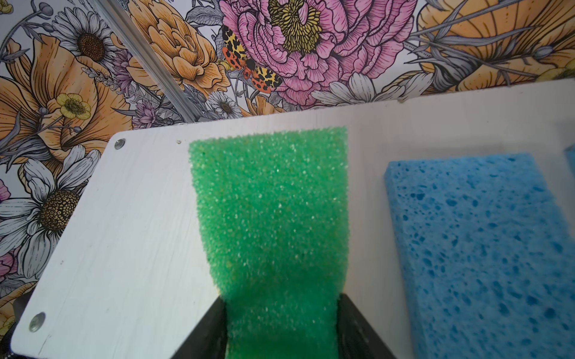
fingertip line-up move for the blue sponge at x=486, y=246 - Right 0.107 m, then up 0.016 m
TCP vertical move in camera frame for the green sponge at x=270, y=182 - Up
fingertip-to-green sponge at x=270, y=182 lateral offset - Left 0.003 m
